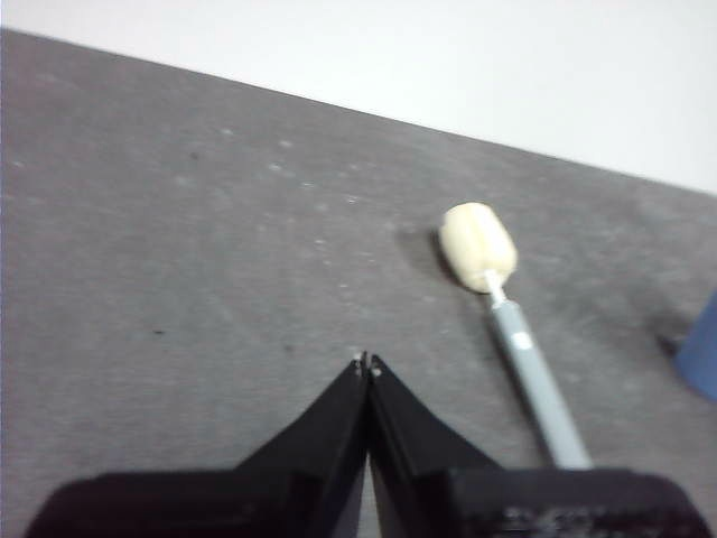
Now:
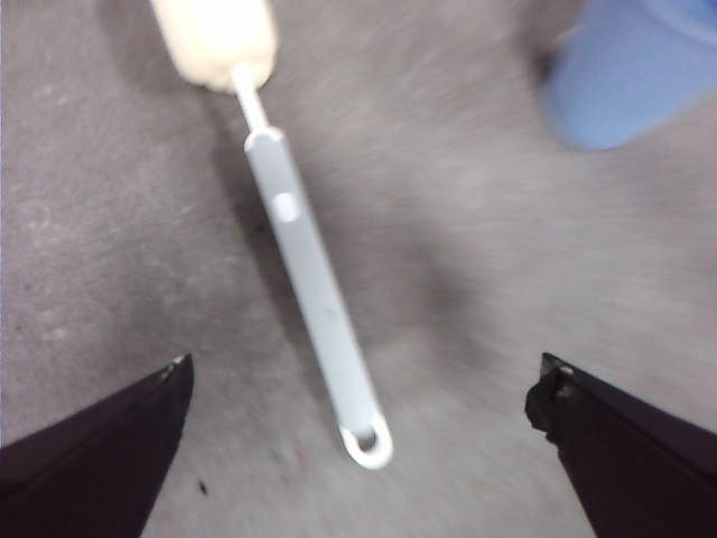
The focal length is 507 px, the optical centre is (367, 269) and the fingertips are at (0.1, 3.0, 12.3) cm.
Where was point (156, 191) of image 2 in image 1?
[424, 316]
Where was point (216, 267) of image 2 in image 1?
[462, 366]
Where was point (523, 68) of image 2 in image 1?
[655, 343]
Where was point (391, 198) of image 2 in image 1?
[577, 375]
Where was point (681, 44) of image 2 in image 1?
out of view
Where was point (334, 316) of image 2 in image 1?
[560, 410]
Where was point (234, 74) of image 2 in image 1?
[487, 274]
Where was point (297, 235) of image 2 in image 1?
[530, 358]
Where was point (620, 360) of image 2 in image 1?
out of view
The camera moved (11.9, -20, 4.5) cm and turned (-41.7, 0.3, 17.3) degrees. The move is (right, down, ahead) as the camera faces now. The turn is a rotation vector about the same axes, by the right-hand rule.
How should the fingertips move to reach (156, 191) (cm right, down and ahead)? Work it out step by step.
Match in image 1: (424, 316)
Lens distortion: small
Without the rotation = (424, 316) rotated by (41.7, -0.3, -17.3) degrees = (382, -124)
Parallax in y = -124 − 191 = -315 px
Pixels from centre = -124 − 269 = -393 px
Depth = (focal length × move down − pixels from centre × move ahead) ÷ parallax = (507 × (-20) − (-393) × 4.5) ÷ (-315) = (-10140 − (-1768.5)) ÷ (-315) = -8371.5 ÷ (-315) = 26.6 cm
Right of the camera = (x − centre x) × depth ÷ focal length = (156 − 367) × 26.6 ÷ 507 = -11.1 cm
Down from the camera = (y − centre y) × depth ÷ focal length = (191 − 269) × 26.6 ÷ 507 = -4.1 cm
Offset = (right, down, depth) − fingertips = (-11.1, -4.1, 26.6) − (0.1, 3.0, 12.3) = (-11.2, -7.1, 14.3) cm
Would closing now pinch that exact spot? no
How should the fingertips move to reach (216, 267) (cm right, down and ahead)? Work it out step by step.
Match in image 1: (462, 366)
Lens distortion: small
Without the rotation = (462, 366) rotated by (41.7, -0.3, -17.3) degrees = (439, -69)
Parallax in y = -69 − 267 = -336 px
Pixels from centre = -69 − 269 = -338 px
Depth = (focal length × move down − pixels from centre × move ahead) ÷ parallax = (507 × (-20) − (-338) × 4.5) ÷ (-336) = (-10140 − (-1521)) ÷ (-336) = -8619 ÷ (-336) = 25.7 cm
Right of the camera = (x − centre x) × depth ÷ focal length = (216 − 367) × 25.7 ÷ 507 = -7.7 cm
Down from the camera = (y − centre y) × depth ÷ focal length = (267 − 269) × 25.7 ÷ 507 = -0.1 cm
Offset = (right, down, depth) − fingertips = (-7.7, -0.1, 25.7) − (0.1, 3.0, 12.3) = (-7.8, -3.1, 13.4) cm
Would closing now pinch that exact spot? no
